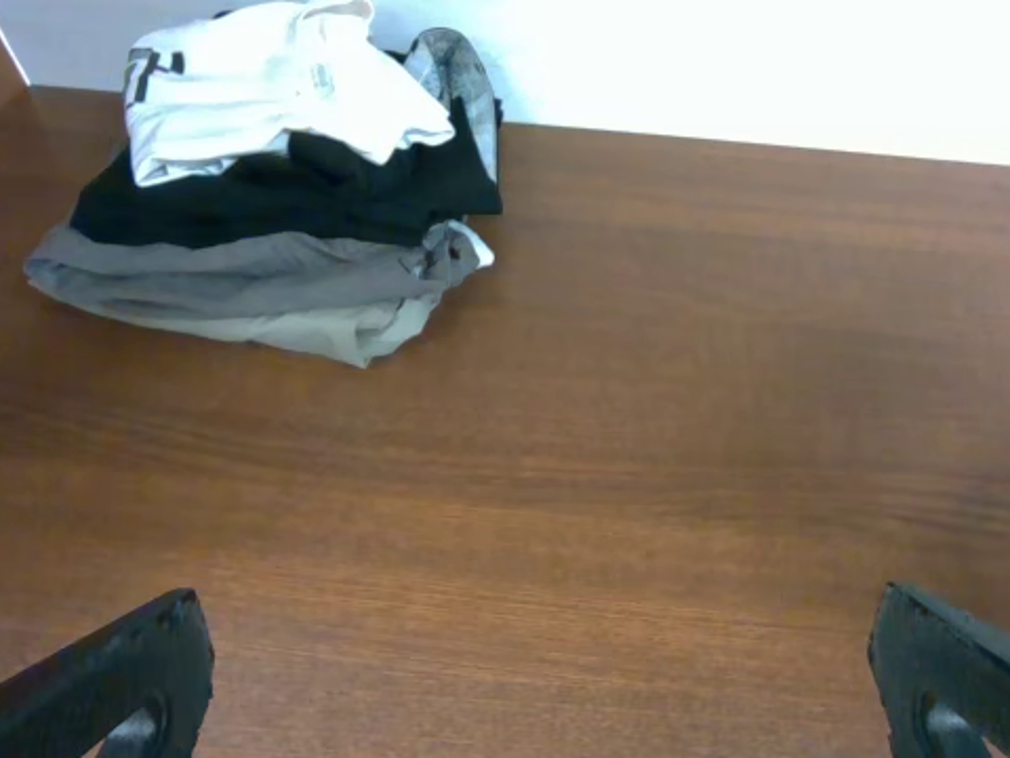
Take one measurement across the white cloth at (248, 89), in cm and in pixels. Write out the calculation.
Actual span: about 19.8 cm
Edges: (124, 101), (409, 75)
Apparent span = sqrt((409 - 124)^2 + (101 - 75)^2) = 286 px
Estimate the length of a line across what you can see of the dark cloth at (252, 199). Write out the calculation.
Actual span: about 27.1 cm
Edges: (75, 227), (482, 165)
Apparent span = sqrt((482 - 75)^2 + (227 - 165)^2) = 412 px
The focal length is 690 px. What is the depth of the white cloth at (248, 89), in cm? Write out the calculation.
Distance = focal length * actual span / apparent span = 690 * 19.8 / 286 = 47.8 cm
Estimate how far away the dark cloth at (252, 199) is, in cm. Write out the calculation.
Distance = focal length * actual span / apparent span = 690 * 27.1 / 412 = 45.4 cm
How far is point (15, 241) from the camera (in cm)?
52.8
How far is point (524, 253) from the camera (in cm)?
54.5
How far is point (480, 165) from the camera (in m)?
0.512
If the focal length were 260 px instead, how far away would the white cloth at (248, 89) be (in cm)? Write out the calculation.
Distance = focal length * actual span / apparent span = 260 * 19.8 / 286 = 18.0 cm
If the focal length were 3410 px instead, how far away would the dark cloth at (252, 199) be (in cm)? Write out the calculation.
Distance = focal length * actual span / apparent span = 3410 * 27.1 / 412 = 224.3 cm
